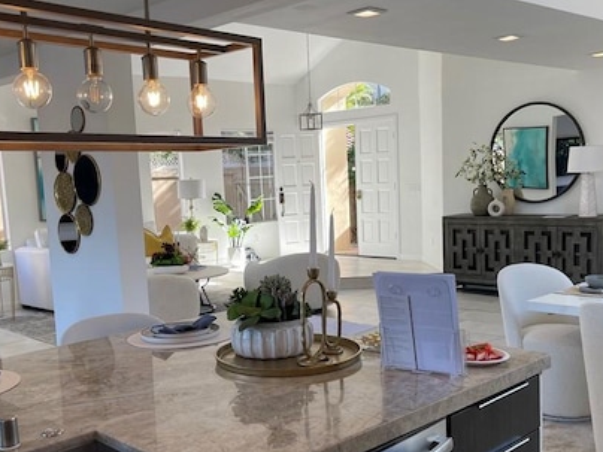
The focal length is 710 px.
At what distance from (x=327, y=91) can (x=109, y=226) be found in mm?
7987

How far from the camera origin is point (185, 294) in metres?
5.93

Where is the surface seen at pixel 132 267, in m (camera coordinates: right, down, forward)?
(-1.08, 0.27, 4.52)

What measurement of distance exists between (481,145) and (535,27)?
3589 millimetres

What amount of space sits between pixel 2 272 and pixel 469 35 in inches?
239

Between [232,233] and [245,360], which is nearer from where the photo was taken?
[245,360]

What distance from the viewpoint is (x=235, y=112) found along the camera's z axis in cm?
1171

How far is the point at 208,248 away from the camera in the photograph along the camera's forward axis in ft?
37.0

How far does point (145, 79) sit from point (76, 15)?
49 centimetres

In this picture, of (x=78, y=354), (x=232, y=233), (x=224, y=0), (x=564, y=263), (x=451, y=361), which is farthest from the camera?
(x=232, y=233)

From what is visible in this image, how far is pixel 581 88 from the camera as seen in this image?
26.8 ft

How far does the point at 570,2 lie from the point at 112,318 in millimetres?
3856

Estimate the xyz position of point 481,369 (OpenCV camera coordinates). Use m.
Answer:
(0.50, 0.40, 2.00)

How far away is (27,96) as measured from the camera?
1997mm

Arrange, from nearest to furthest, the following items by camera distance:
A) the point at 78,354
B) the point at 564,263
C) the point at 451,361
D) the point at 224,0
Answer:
the point at 451,361, the point at 78,354, the point at 224,0, the point at 564,263

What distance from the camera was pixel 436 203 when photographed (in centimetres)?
1039

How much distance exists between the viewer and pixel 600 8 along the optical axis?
5335mm

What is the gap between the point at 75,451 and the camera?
159cm

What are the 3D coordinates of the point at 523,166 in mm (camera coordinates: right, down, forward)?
(2598, -692, 8512)

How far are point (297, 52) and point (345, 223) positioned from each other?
3396 mm

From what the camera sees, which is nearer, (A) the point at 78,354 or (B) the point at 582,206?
(A) the point at 78,354

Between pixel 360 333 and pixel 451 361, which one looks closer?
pixel 451 361

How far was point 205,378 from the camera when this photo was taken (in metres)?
2.03
